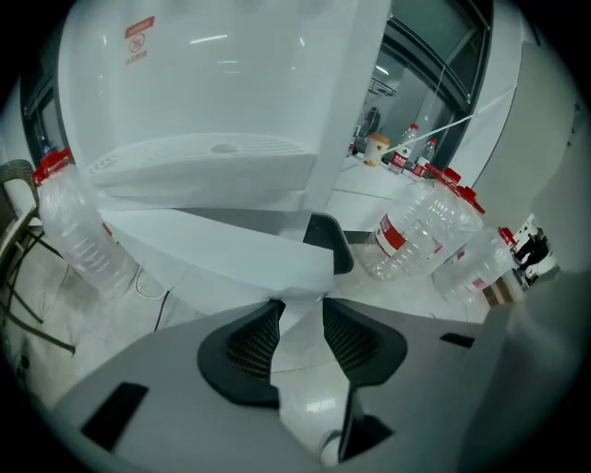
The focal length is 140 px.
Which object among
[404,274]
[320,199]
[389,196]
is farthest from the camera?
[404,274]

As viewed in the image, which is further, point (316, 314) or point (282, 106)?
point (316, 314)

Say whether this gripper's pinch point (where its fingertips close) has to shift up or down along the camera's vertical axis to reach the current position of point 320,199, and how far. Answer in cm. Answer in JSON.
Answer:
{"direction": "up", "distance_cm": 9.0}

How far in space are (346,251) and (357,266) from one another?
0.264 meters

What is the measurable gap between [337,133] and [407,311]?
738 millimetres

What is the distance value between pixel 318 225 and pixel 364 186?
23.3 cm

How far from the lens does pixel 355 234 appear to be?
64.5 cm

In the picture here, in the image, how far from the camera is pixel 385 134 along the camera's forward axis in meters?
0.809

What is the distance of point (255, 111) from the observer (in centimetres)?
8.9

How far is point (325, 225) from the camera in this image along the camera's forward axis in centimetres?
50.6

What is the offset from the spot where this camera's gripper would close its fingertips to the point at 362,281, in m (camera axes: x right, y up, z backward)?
(0.278, -0.149, -0.444)

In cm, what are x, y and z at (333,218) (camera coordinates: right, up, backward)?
(13.5, 5.8, -48.7)

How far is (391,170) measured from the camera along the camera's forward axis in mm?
500

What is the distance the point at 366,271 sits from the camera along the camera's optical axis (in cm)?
58.9

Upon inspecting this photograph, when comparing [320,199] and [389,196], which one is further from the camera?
[389,196]

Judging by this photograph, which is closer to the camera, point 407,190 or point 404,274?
point 407,190

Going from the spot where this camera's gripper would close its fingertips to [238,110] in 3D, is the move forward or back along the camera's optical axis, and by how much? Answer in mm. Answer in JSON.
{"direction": "back", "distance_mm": 23}

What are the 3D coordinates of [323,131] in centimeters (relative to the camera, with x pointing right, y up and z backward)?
(2.2, 8.3, -9.7)

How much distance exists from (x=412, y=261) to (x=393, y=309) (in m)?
0.217

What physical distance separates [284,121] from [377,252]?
572 millimetres

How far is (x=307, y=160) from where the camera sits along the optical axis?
10.4 cm

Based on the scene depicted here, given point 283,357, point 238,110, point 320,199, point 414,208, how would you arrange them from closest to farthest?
point 238,110, point 320,199, point 283,357, point 414,208

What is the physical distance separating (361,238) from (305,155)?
0.664 meters

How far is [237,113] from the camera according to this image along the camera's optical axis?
0.289ft

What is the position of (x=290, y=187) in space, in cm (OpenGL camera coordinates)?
(-0.5, 4.1, -11.6)

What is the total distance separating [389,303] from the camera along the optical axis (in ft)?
1.630

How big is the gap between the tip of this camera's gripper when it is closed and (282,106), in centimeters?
15.9
